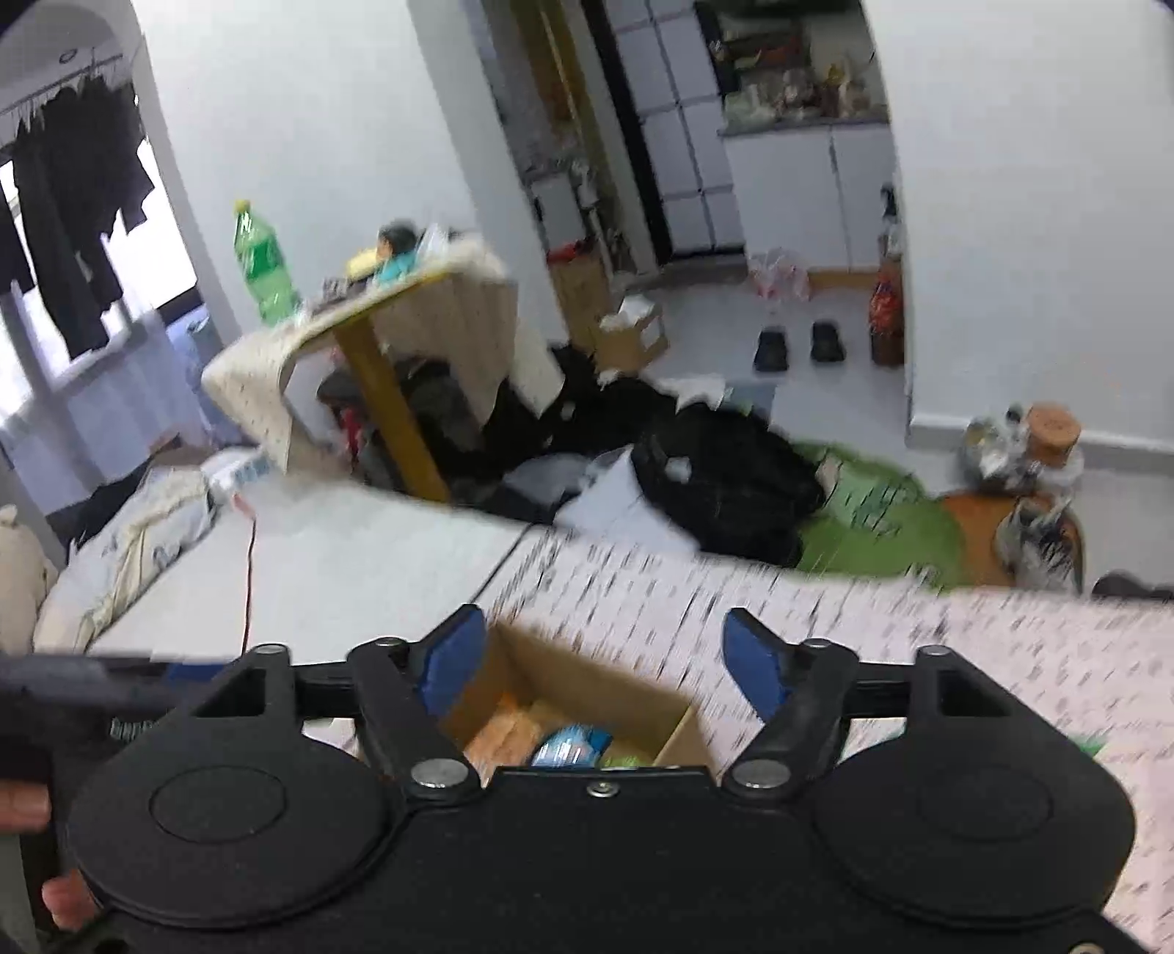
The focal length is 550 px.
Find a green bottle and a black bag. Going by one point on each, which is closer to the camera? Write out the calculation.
Green bottle: pixel (258, 253), depth ≈ 73.0 cm
Black bag: pixel (731, 481), depth ≈ 103.4 cm
Compare the depths: 73.0 < 103.4
Closer: green bottle
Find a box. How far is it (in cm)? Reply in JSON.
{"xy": [580, 279], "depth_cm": 185.7}
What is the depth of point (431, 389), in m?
1.554
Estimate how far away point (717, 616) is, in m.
0.413
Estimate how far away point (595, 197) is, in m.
2.733
